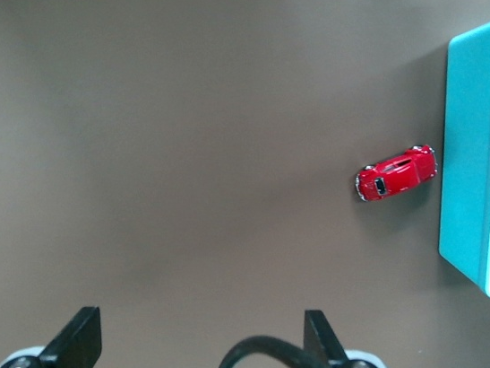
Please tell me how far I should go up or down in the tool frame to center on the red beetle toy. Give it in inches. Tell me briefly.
It's 2.1 inches up.
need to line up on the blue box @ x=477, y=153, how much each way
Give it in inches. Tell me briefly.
Just 10.6 inches right and 3.0 inches up.
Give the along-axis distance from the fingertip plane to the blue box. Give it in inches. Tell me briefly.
Approximately 7.8 inches.
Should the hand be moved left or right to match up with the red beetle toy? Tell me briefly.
That's right.
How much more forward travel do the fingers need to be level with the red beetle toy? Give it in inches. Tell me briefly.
8.7 inches.
